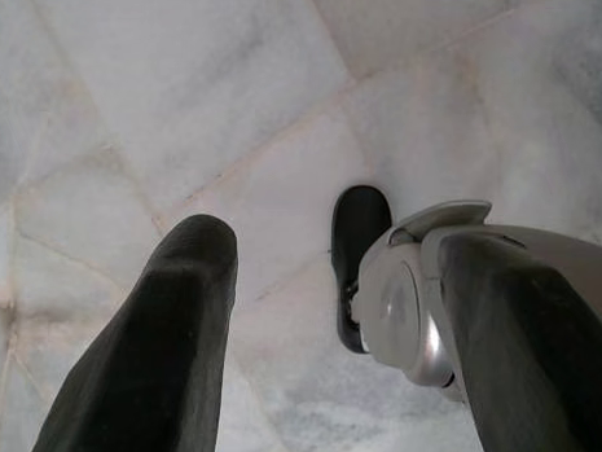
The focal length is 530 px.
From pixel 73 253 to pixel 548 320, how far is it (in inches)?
25.42

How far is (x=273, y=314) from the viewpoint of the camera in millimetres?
632

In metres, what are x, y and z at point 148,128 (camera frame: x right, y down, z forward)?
(-0.181, -0.116, 0.622)

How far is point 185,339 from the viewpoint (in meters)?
0.064

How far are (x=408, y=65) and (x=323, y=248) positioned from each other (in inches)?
9.31

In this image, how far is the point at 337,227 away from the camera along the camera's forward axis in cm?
60.8

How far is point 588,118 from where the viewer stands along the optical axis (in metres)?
0.615

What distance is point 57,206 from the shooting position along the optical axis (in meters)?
0.632

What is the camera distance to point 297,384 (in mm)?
638

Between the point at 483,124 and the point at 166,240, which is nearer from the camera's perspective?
the point at 166,240

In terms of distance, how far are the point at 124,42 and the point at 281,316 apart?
0.375m

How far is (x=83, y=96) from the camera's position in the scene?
62.1 cm

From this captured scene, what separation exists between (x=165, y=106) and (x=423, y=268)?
0.449 m

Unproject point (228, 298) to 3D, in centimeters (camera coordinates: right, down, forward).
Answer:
(-1.3, 1.3, 9.2)

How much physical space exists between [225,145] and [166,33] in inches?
5.90

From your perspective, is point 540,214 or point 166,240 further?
point 540,214

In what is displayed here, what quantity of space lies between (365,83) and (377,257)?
32.8 centimetres

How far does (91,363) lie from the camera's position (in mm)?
64

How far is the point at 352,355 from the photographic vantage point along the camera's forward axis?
63.2cm

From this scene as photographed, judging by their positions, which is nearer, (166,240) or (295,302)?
(166,240)

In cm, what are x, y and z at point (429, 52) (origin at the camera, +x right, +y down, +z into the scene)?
(15.0, -20.4, 61.1)
